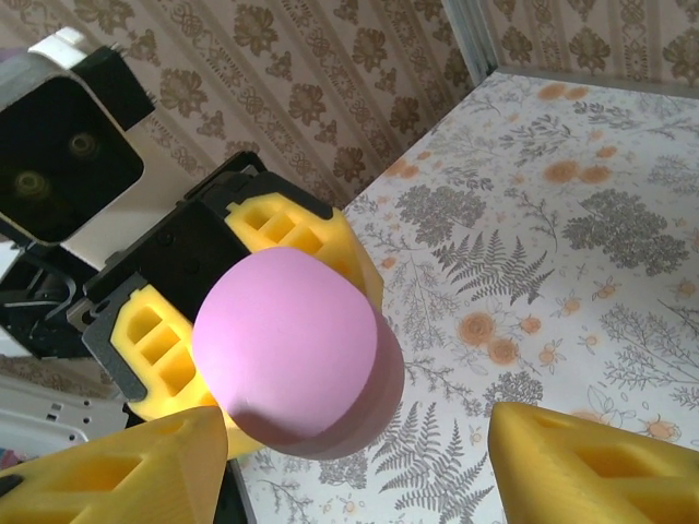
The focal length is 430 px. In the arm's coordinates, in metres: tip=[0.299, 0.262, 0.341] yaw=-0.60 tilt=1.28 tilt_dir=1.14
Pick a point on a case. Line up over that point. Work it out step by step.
Case: pixel (289, 349)
Where the gripper would land: (358, 424)
Offset right in the picture ~ -0.006 m
Offset up in the picture ~ 0.010 m
Picture right, in the arm's axes = (cos(yaw), sin(yaw)) = (cos(-0.60), sin(-0.60)) = (0.825, -0.565)
Picture up, in the arm's axes = (-sin(yaw), cos(yaw)) = (0.565, 0.825)
Move = offset right * picture right + offset up * picture up = -0.006 * (0.825, -0.565) + 0.010 * (0.565, 0.825) = (0.001, 0.012) m
Target = tip + move = (0.299, 0.262) + (0.001, 0.012) = (0.300, 0.274) m
Distance to move = sqrt(0.001**2 + 0.012**2) = 0.012 m
Lined up before moving (within 0.02 m)? 0.012 < 0.02, so yes
